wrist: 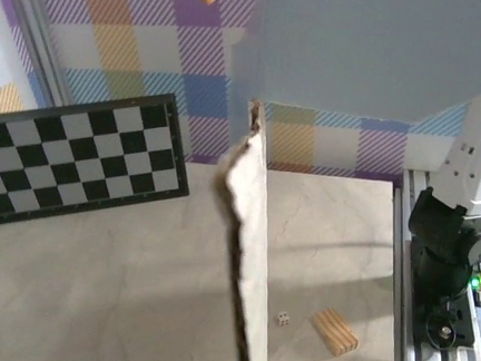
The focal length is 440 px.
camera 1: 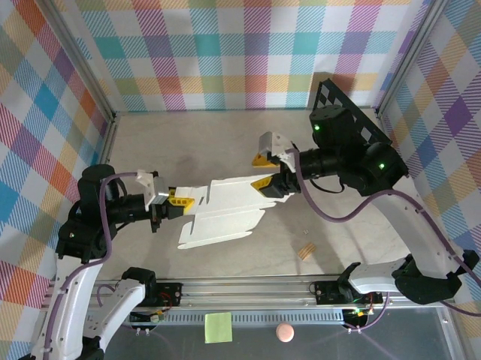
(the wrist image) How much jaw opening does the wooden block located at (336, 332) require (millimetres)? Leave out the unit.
37
